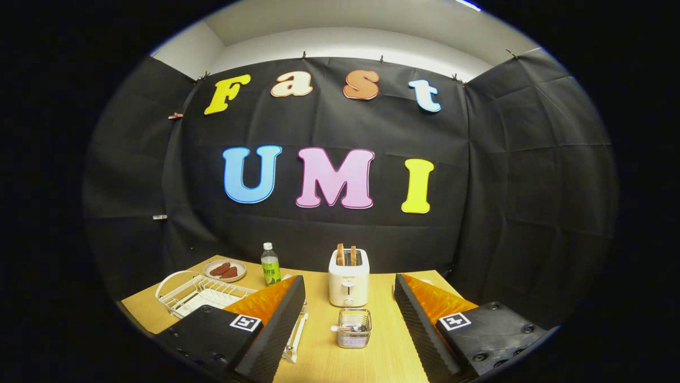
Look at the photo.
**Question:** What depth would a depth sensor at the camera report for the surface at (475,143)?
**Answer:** 87.7 centimetres.

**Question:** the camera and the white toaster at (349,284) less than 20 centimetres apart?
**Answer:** No.

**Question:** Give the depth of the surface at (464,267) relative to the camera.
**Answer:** 79.2 centimetres.

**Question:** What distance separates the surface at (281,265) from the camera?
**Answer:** 80.2 centimetres.

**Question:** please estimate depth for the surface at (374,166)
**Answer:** 83.7 centimetres.

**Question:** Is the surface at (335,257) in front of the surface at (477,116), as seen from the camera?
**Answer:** Yes.

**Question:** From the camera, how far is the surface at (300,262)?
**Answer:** 80.3 centimetres.

